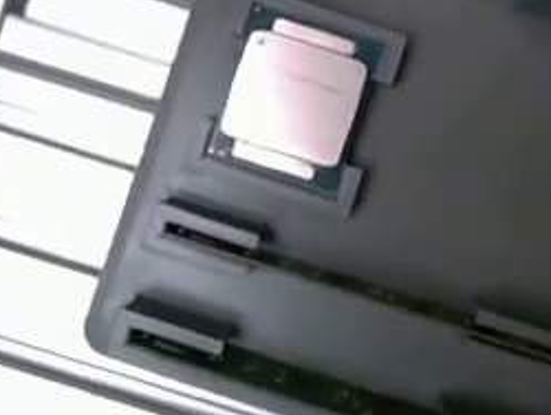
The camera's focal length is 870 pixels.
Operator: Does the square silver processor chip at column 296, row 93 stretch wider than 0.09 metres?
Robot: No
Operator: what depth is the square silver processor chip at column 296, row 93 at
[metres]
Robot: 0.291
